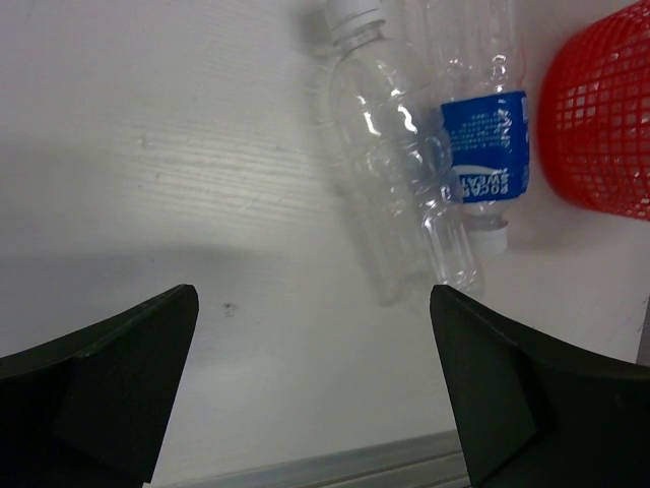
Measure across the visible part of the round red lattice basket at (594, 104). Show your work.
Real span ≈ 15.3 cm
Edge pixels: (594, 25), (594, 208)
Span in pixels = 208 − 25 = 183 px
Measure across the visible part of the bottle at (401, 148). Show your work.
Real span ≈ 6.9 cm
Edge pixels: (349, 163), (447, 135)
Span in pixels = √((447 − 349)² + (163 − 135)²) = 102 px
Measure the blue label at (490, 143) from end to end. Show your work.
Real span ≈ 6.8 cm
Edge pixels: (483, 98), (501, 200)
Span in pixels = √((501 − 483)² + (200 − 98)²) = 104 px
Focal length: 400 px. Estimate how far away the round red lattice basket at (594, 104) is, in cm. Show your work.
Depth = focal length × real span / span in pixels = 400 × 15.3 / 183 = 33.4 cm
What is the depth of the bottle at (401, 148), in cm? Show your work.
Depth = focal length × real span / span in pixels = 400 × 6.9 / 102 = 27.1 cm
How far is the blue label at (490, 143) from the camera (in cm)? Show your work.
Depth = focal length × real span / span in pixels = 400 × 6.8 / 104 = 26.2 cm
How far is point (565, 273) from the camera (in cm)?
40.8
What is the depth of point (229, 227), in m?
0.241
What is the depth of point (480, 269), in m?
0.342
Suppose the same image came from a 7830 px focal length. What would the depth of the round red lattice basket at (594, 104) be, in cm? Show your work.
Depth = focal length × real span / span in pixels = 7830 × 15.3 / 183 = 654.6 cm
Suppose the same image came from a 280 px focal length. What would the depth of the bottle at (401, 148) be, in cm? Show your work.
Depth = focal length × real span / span in pixels = 280 × 6.9 / 102 = 18.9 cm
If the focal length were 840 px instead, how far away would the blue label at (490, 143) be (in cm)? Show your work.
Depth = focal length × real span / span in pixels = 840 × 6.8 / 104 = 54.9 cm
